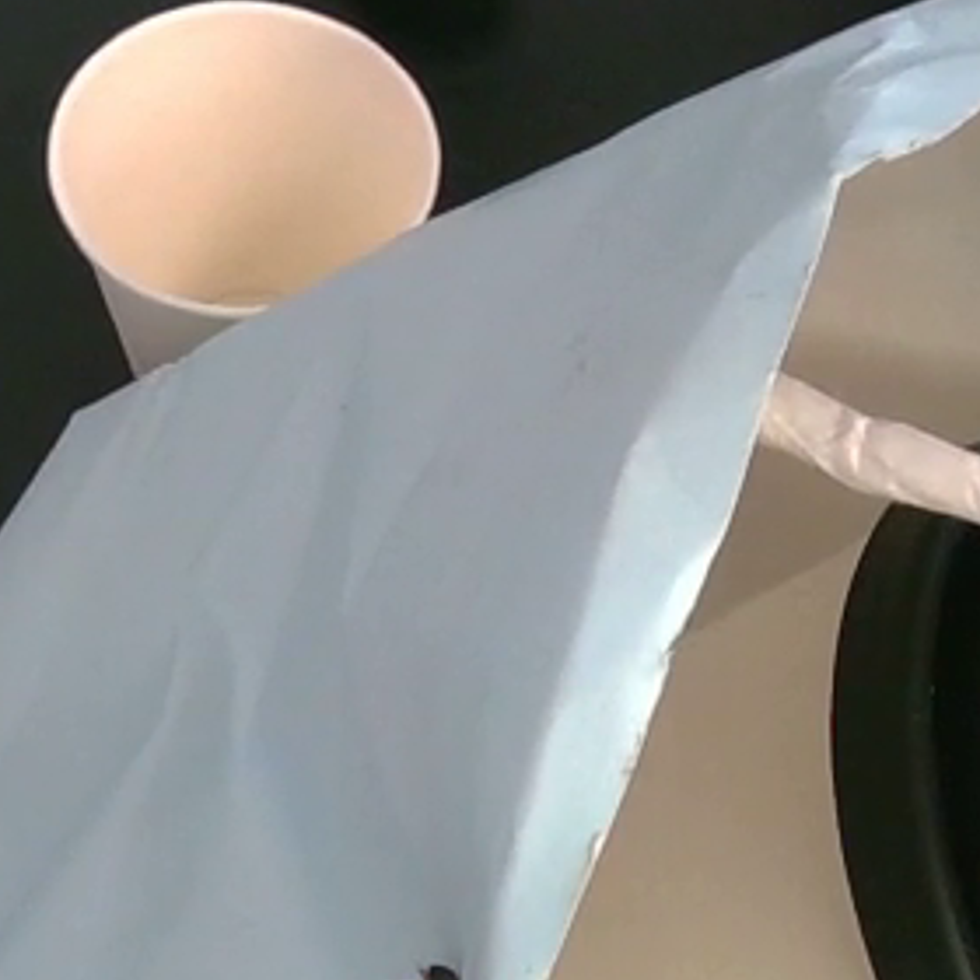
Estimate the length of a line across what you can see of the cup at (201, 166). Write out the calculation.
Real span ≈ 8.6 cm
Opposite edges: (76, 234), (394, 63)
Span in the image = √((394 − 76)² + (234 − 63)²) = 361 px
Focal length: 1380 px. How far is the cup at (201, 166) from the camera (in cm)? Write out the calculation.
Depth = focal length × real span / span in the image = 1380 × 8.6 / 361 = 32.9 cm
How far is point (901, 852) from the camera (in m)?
0.119
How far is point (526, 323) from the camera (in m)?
0.140
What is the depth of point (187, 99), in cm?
33.4
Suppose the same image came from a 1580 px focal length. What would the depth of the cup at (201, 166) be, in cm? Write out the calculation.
Depth = focal length × real span / span in the image = 1580 × 8.6 / 361 = 37.6 cm
